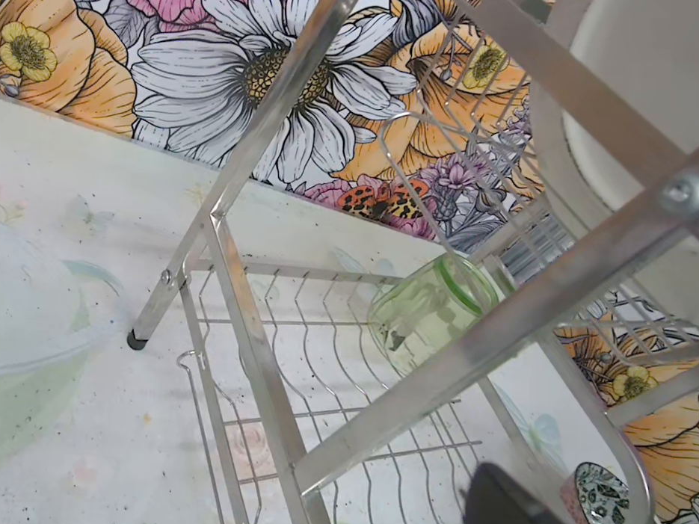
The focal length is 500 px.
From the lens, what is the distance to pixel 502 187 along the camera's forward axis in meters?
0.86

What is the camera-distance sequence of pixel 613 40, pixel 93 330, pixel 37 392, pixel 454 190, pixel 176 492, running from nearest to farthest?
pixel 613 40, pixel 37 392, pixel 176 492, pixel 93 330, pixel 454 190

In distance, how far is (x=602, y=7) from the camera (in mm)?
253

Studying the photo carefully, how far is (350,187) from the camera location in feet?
2.46

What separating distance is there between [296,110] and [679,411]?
2.068 ft

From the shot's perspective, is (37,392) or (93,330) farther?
(93,330)

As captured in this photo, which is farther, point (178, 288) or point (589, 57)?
point (178, 288)

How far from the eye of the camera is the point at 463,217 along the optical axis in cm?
88.4

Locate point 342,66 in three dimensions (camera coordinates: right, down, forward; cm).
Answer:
(-1.1, -21.7, 59.7)

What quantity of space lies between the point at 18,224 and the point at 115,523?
0.775ft

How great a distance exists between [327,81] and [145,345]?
0.37 meters

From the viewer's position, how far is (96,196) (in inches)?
17.79

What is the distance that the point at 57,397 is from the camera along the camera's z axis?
12.71 inches

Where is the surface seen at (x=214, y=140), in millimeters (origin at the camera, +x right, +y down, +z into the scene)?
(-173, -144, 610)

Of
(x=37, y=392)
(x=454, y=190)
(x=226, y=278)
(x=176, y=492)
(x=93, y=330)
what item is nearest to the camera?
(x=226, y=278)

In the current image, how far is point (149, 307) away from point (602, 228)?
306mm

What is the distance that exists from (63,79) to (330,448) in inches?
18.65

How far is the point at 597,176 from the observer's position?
272mm

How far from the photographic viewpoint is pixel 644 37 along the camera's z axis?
0.25 m

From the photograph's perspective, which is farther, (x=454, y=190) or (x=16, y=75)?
(x=454, y=190)

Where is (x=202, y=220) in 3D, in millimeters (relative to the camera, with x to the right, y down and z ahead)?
(-97, -25, 317)

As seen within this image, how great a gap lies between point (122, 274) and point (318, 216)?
1.061 ft

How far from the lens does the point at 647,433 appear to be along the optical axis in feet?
2.75
